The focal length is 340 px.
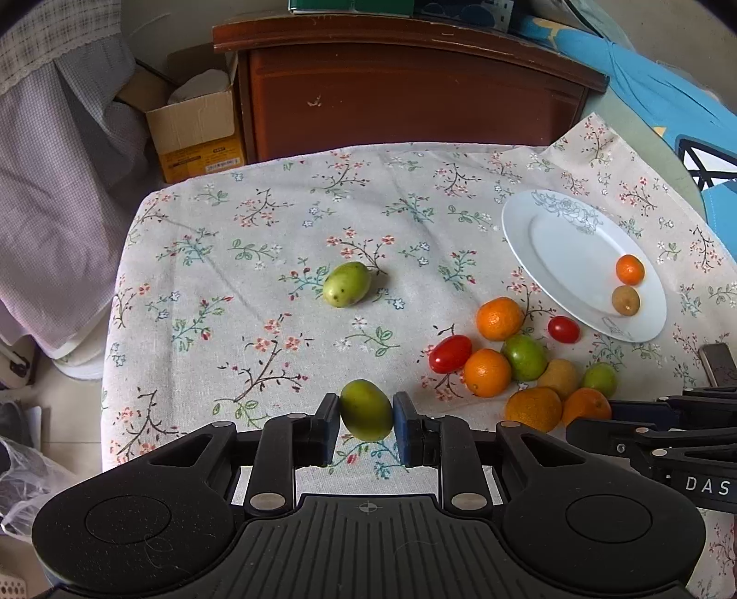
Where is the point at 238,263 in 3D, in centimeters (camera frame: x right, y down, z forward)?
(-10.2, -4.3, 25.4)

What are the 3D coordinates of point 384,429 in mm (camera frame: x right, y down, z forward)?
(6, 46, 136)

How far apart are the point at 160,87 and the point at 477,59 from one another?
53.7 cm

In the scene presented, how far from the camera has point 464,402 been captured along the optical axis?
20.1 cm

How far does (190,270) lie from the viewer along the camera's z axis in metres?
0.24

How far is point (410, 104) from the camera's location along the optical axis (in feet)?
1.06

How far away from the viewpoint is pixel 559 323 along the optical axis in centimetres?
22.9

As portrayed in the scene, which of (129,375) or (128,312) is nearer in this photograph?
(129,375)

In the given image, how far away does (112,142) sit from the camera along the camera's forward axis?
12.05 inches

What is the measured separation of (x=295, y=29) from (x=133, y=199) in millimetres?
343

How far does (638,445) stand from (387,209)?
0.27 metres

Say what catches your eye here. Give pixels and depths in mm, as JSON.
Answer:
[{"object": "green fruit", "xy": [365, 409], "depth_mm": 136}]

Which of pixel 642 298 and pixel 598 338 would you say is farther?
pixel 642 298

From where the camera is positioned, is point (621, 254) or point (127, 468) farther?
point (621, 254)

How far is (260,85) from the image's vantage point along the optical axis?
265 mm

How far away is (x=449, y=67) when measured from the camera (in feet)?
0.95

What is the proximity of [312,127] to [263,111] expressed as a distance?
5.6 cm

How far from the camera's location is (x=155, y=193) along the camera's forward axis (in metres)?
0.29
